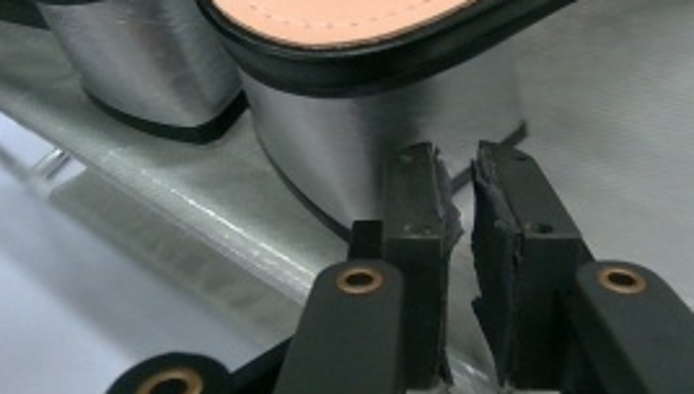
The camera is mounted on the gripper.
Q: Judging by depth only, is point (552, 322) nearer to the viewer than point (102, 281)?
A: yep
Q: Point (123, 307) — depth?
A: Depth: 34.5 cm.
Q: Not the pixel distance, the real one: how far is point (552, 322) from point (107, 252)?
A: About 34.1 cm.
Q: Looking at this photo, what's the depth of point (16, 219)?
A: Point (16, 219) sits about 39.8 cm away.
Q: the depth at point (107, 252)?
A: Maybe 36.8 cm.
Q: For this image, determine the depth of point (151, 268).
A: Roughly 35.4 cm from the viewpoint.
